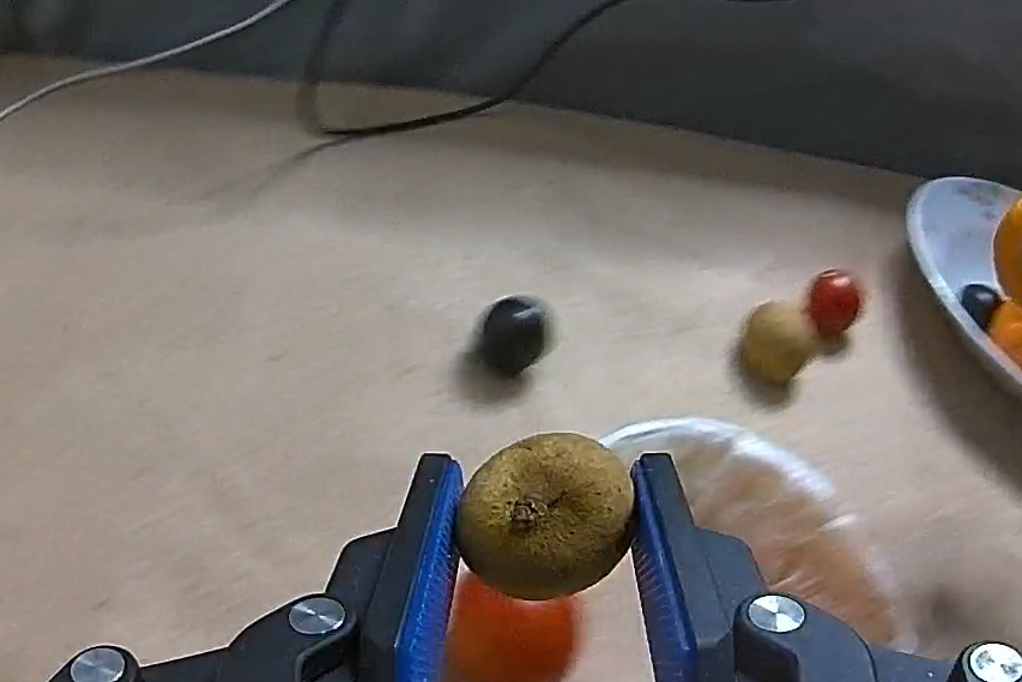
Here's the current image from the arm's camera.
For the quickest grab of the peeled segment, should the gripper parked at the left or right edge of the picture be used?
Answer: right
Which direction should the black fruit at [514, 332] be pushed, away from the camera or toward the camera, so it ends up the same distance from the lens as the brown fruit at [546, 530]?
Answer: toward the camera
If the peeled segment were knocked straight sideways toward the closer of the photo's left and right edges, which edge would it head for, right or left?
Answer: right
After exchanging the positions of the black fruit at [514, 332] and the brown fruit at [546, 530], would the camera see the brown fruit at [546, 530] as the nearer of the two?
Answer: no
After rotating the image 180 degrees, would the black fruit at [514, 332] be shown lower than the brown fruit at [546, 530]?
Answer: yes
